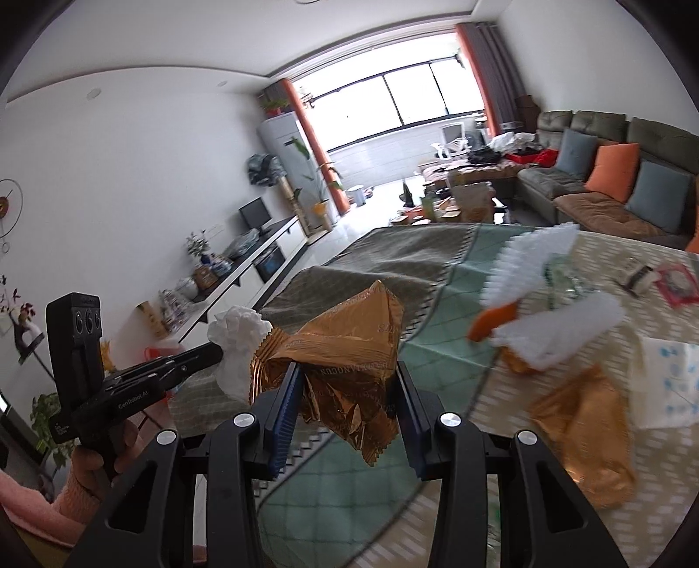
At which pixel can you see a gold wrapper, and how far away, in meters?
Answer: 345,350, 0.11 metres
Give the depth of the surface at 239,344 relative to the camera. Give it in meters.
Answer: Around 0.20 metres.
